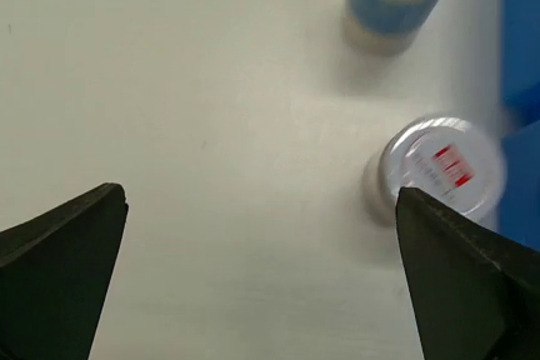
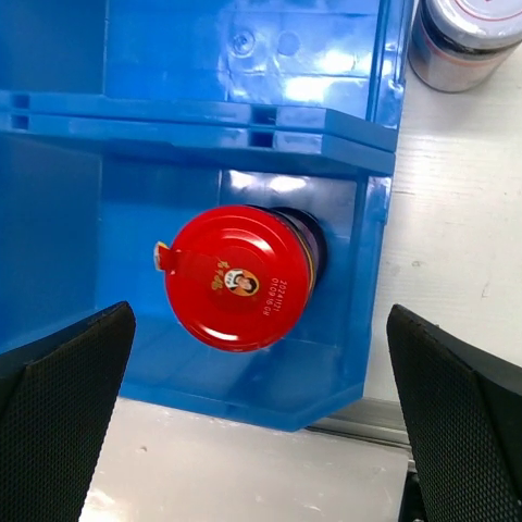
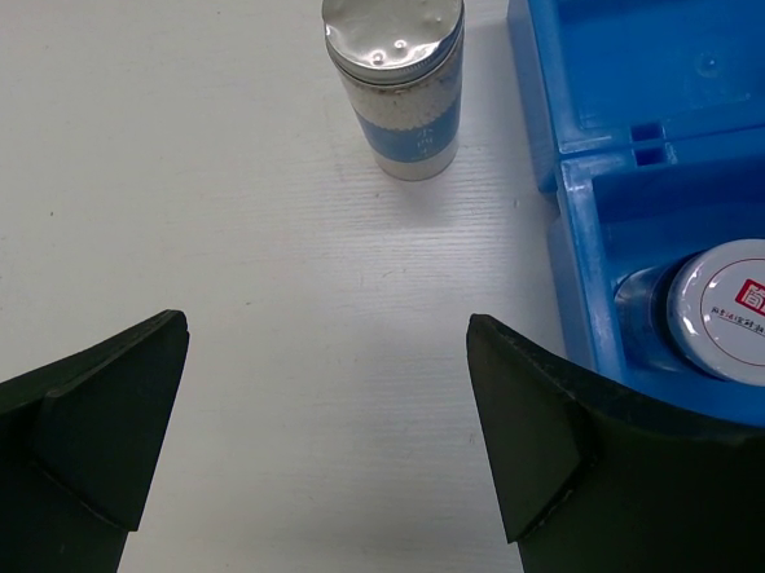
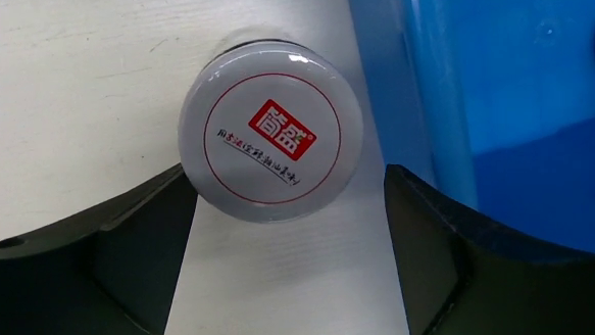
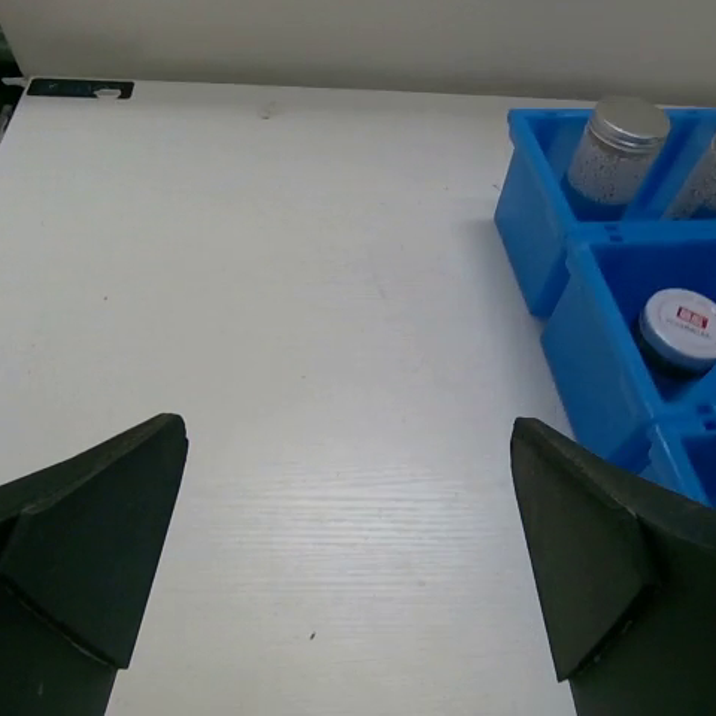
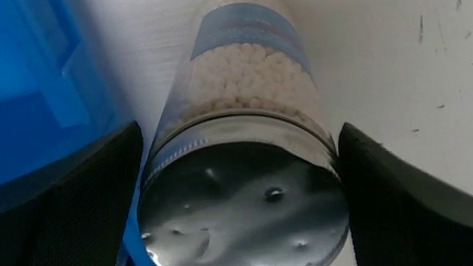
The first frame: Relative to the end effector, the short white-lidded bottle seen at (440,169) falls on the right.
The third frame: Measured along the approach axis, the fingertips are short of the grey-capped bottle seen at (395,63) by 10.7 centimeters.
